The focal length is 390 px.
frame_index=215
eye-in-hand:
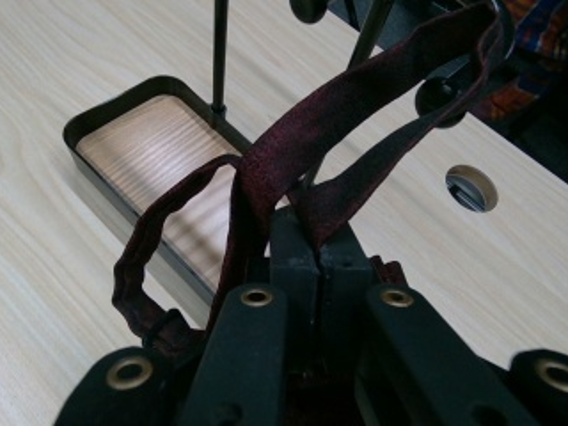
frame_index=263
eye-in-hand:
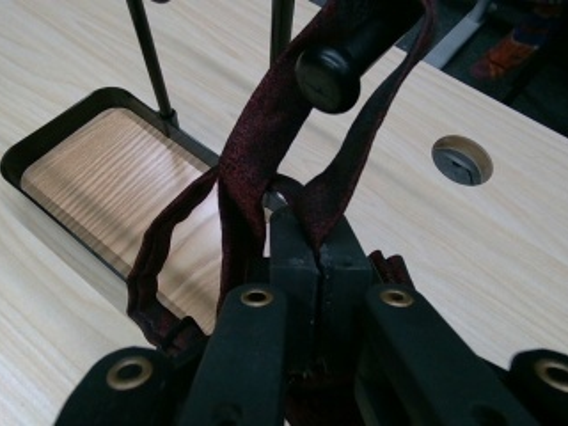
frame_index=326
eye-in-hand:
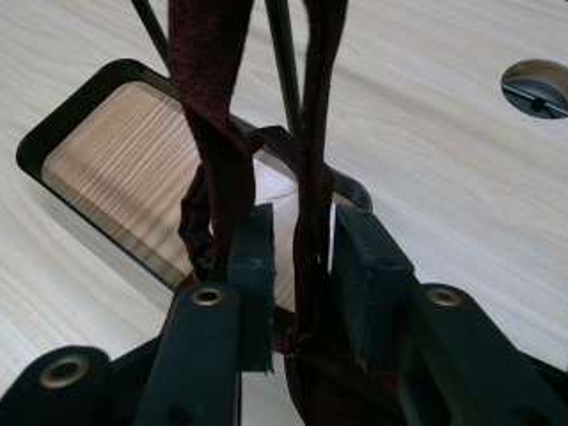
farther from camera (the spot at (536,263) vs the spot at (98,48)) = the spot at (98,48)
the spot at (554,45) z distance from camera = 261 mm
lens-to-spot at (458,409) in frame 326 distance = 53 mm
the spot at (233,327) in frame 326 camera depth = 63 mm
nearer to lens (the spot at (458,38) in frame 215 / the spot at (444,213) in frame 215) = the spot at (458,38) in frame 215
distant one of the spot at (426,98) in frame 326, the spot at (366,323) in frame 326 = the spot at (426,98) in frame 326
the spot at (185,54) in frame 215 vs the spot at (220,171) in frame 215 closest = the spot at (220,171) in frame 215
